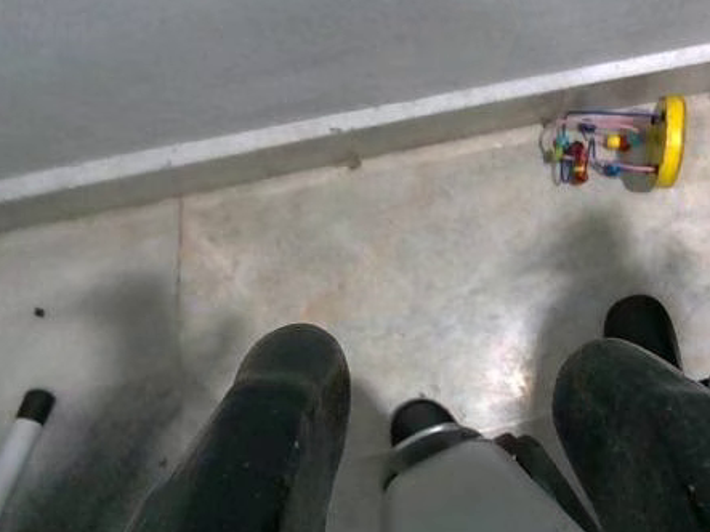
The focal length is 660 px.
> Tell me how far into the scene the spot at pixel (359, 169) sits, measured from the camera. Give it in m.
It's 0.662 m away.
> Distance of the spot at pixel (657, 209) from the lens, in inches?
Somewhere near 25.7 in.
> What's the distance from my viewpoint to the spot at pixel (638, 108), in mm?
Approximately 653 mm.
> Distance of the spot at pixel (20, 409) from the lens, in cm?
Depth: 63.7 cm.
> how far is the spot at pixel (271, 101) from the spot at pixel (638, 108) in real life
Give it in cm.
It comes to 37.8 cm.
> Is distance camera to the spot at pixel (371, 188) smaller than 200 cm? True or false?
true
